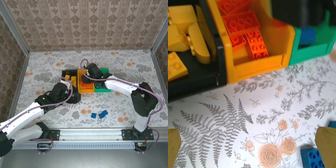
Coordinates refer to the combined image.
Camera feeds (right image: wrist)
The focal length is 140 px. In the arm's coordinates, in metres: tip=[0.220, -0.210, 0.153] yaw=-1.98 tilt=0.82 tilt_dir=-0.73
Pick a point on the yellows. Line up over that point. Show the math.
Yellows: pixel (170, 66)
Going straight down, the gripper lands at: (220, 131)
Error right in the picture ≈ -0.079 m
Error up in the picture ≈ 0.086 m
Picture right, in the arm's axes = (cos(yaw), sin(yaw)) = (cos(-1.98), sin(-1.98)) = (-0.398, -0.917)
Picture up, in the arm's axes = (-sin(yaw), cos(yaw)) = (0.917, -0.398)
Move = error right * picture right + error up * picture up = -0.079 * (-0.398, -0.917) + 0.086 * (0.917, -0.398) = (0.110, 0.038) m
Goal = tip + move = (0.220, -0.210) + (0.110, 0.038) = (0.330, -0.172) m
Distance to move = sqrt(0.110^2 + 0.038^2) = 0.116 m
Lined up already (within 0.02 m)? 0.116 >= 0.02, so no
